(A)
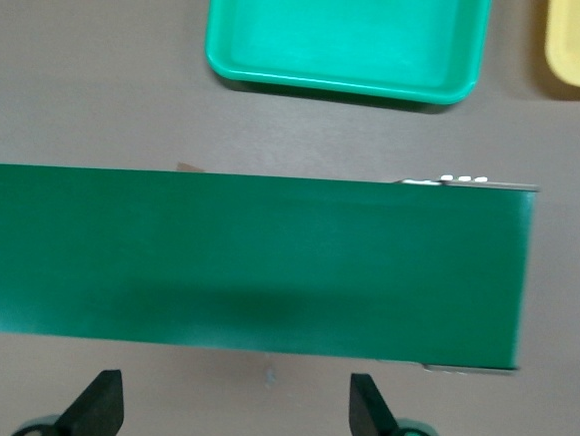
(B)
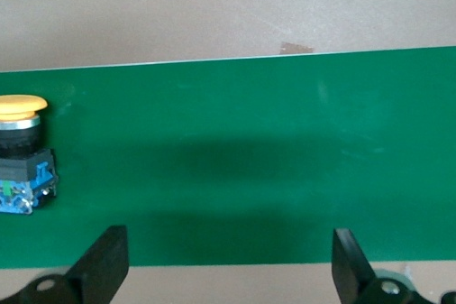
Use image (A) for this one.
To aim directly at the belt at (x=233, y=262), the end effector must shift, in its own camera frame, up.
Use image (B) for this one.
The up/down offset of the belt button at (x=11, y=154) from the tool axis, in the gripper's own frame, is 2 cm up.
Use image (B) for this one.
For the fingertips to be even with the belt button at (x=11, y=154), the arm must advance 8 cm.
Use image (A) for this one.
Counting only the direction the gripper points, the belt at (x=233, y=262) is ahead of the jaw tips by 17 cm.
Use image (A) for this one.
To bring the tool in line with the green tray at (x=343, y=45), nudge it right.
